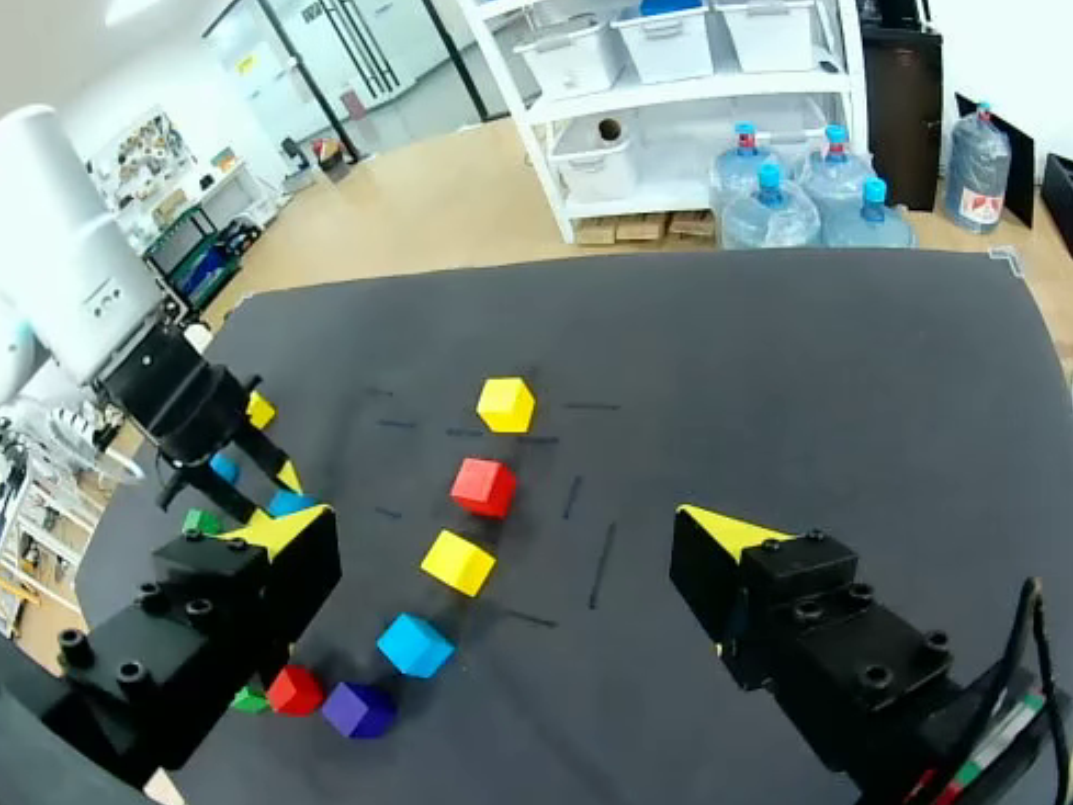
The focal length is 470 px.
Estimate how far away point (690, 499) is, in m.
0.269
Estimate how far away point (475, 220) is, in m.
2.362
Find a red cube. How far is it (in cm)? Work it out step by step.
Location: (486, 485)
Endpoints: (456, 476), (509, 497)
Span in the image = √((509 - 456)² + (497 - 476)²) = 57 px
Physical span ≈ 3.9 cm
Distance = focal length × physical span / span in the image = 470 × 3.9 / 57 = 32.2 cm
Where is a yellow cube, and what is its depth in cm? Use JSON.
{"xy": [455, 562], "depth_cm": 26.6}
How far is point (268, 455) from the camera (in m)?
0.337
